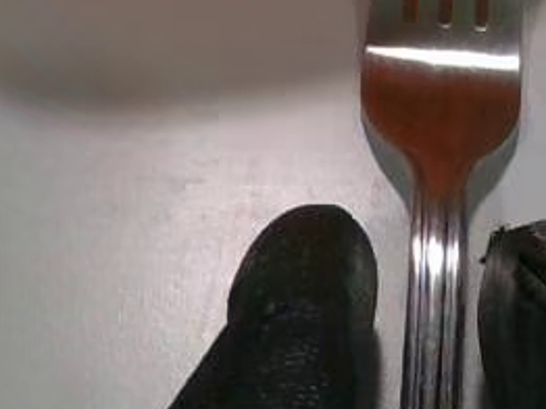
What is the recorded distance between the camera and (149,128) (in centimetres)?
12.3

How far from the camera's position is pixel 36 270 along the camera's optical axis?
0.115m

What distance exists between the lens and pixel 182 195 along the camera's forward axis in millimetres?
118

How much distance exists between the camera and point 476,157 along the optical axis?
0.110 meters

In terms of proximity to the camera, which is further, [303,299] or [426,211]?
[426,211]

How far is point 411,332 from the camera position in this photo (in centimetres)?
10.2

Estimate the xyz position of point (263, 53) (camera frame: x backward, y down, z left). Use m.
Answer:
(-0.125, -0.022, 0.001)

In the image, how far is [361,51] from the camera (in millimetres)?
124

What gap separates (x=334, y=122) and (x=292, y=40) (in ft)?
0.050

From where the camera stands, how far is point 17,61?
0.430 ft

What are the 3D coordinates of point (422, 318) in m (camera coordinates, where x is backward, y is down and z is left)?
(-0.102, 0.014, -0.018)

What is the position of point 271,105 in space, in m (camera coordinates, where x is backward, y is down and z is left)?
(-0.122, -0.014, 0.000)

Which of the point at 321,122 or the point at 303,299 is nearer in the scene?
the point at 303,299

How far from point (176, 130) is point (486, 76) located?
0.147ft

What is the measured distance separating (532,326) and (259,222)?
0.046 metres

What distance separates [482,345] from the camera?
93mm

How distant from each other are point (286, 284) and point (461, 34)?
2.21 inches

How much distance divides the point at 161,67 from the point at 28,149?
0.022 metres

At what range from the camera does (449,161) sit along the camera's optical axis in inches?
4.34
